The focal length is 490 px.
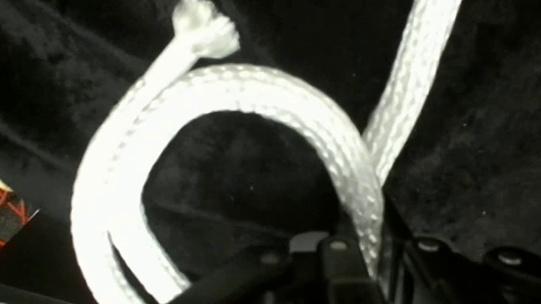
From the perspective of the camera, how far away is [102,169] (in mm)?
160

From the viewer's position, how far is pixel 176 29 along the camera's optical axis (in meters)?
0.18

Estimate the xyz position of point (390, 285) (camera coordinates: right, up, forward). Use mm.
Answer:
(35, -39, 140)

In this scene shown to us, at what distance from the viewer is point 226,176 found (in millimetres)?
207

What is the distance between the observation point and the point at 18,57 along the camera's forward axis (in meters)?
0.19

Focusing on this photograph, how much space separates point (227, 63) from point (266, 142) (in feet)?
0.12

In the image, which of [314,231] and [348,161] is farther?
[314,231]

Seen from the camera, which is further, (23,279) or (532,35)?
(23,279)

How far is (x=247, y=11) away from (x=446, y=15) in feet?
0.24

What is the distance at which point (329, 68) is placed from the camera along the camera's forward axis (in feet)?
0.63

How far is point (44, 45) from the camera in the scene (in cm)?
18.8

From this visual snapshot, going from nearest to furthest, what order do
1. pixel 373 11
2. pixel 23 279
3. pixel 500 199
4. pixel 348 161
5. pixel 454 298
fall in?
pixel 454 298, pixel 348 161, pixel 373 11, pixel 500 199, pixel 23 279

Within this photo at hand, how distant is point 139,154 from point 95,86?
0.05 meters

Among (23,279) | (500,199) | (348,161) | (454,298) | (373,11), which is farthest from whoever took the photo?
(23,279)

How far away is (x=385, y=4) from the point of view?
0.606 ft

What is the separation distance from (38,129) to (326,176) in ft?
0.39

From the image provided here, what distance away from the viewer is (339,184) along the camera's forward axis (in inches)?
6.00

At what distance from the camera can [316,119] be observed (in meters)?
0.15

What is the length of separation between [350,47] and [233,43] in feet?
0.15

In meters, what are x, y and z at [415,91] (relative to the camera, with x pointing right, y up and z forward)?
(0.047, 0.020, 0.158)

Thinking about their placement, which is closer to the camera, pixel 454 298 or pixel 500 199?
pixel 454 298

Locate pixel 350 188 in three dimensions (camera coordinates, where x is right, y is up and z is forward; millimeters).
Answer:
(25, -11, 151)

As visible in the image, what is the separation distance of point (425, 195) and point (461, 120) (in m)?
0.04
